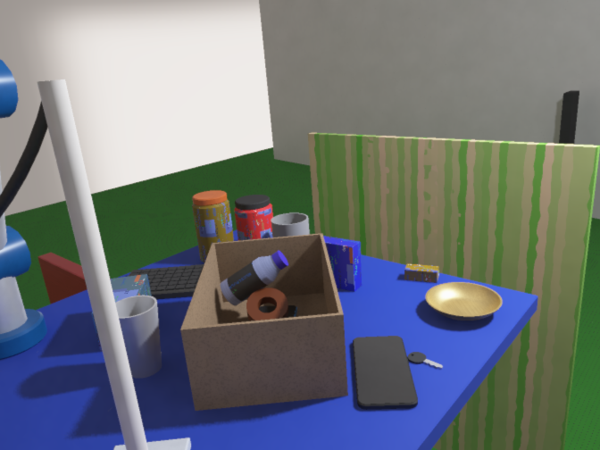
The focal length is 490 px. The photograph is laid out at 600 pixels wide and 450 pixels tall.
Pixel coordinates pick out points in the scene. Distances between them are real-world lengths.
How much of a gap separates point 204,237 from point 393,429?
2.063ft

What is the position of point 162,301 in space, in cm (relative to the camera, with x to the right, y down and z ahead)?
(-26.6, 14.7, 94.5)

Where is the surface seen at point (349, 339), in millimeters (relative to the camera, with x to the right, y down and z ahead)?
(78, 180, 764)

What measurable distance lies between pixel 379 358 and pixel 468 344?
141 millimetres

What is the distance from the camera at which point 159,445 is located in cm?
56.0

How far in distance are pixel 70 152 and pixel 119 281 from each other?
0.51 meters

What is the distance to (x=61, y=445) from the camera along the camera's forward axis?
0.60 metres

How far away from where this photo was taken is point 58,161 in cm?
41.0

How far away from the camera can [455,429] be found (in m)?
1.45

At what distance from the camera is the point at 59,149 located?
40.6 cm

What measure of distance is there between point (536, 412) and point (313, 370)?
0.92 meters

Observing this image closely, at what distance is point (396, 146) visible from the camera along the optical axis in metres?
1.30

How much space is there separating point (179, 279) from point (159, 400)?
362 mm

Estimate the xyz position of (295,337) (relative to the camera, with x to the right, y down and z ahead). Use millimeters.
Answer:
(-5, 139, 607)

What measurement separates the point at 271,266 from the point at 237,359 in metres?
0.22

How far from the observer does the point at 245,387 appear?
2.057 ft

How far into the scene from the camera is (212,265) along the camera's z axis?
2.723 feet

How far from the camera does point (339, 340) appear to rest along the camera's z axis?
2.006ft
